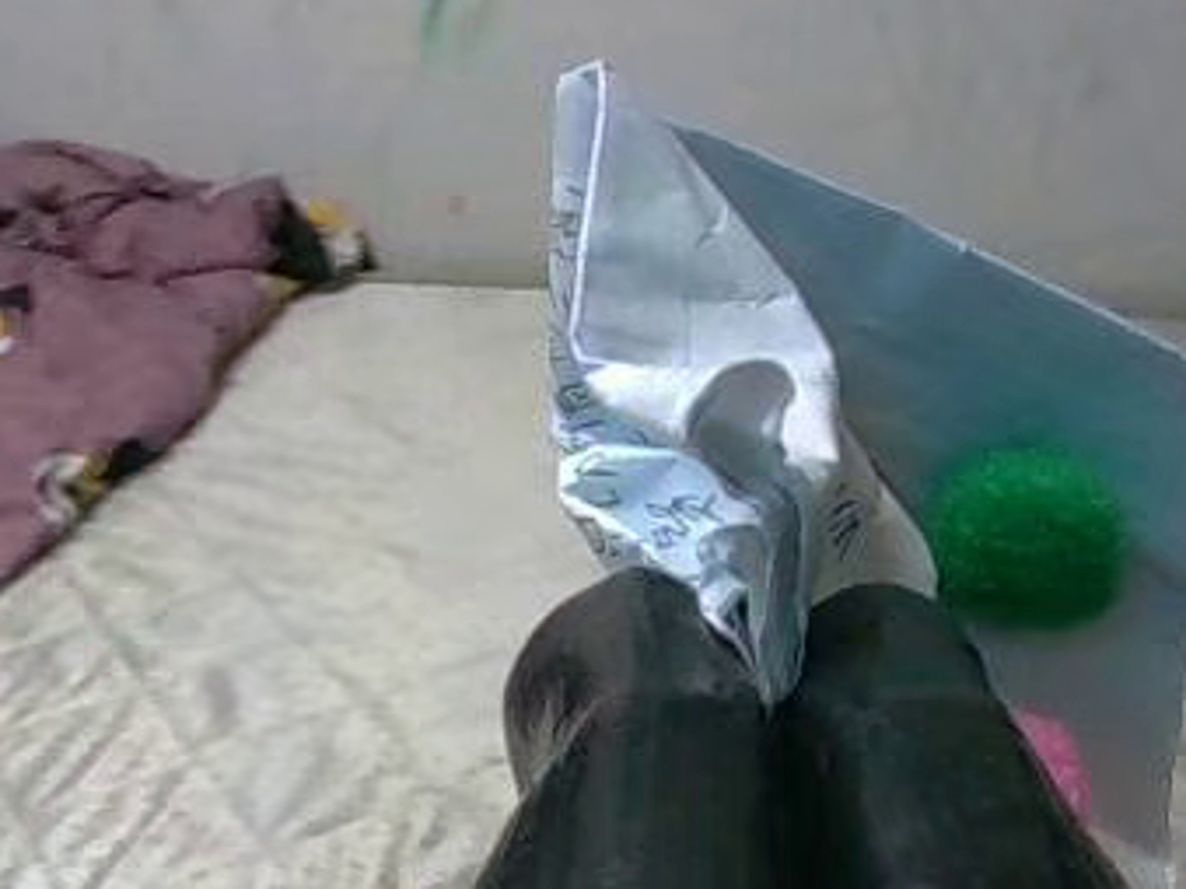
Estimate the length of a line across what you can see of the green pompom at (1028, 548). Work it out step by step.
True size: about 1.7 cm
Opposite edges: (1028, 449), (1028, 624)
Size in the image = 624 - 449 = 175 px
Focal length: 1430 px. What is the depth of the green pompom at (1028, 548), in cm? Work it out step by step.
Distance from the camera = focal length * true size / size in the image = 1430 * 1.7 / 175 = 13.9 cm
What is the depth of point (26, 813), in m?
0.716
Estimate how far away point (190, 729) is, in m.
0.773
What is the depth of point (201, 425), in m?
1.123
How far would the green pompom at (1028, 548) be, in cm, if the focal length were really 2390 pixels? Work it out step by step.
Distance from the camera = focal length * true size / size in the image = 2390 * 1.7 / 175 = 23.2 cm
